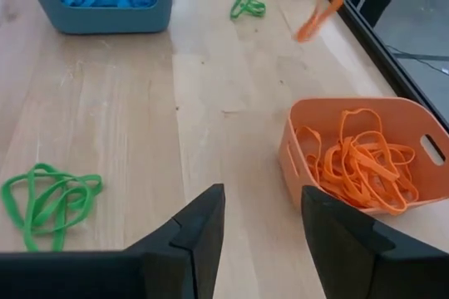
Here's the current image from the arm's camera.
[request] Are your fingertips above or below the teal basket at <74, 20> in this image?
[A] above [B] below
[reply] B
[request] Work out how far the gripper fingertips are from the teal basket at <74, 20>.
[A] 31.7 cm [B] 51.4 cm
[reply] A
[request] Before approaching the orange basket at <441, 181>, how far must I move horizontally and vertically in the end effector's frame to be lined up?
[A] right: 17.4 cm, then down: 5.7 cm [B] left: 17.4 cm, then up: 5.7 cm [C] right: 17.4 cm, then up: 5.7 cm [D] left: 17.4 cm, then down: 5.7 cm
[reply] A
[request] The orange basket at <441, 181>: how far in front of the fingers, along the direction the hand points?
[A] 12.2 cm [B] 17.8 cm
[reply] A
